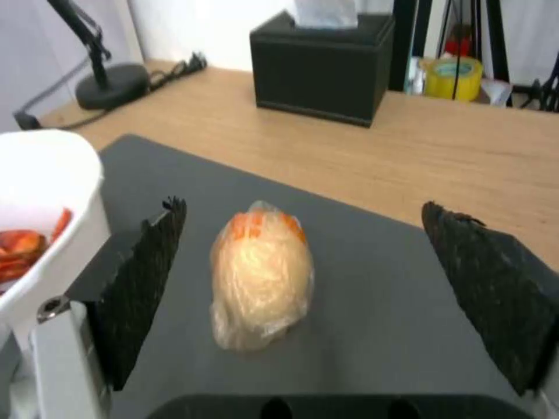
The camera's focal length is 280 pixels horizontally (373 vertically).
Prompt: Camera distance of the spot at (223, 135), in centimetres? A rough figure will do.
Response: About 44 centimetres

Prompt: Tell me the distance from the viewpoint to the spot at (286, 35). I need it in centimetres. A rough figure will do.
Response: About 43 centimetres

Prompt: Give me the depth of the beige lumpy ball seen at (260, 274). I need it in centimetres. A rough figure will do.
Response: About 20 centimetres

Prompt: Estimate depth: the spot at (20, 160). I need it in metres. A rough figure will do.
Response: About 0.28 metres

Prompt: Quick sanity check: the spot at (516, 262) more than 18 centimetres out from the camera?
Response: No

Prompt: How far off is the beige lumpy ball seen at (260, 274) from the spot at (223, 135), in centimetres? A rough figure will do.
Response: About 28 centimetres

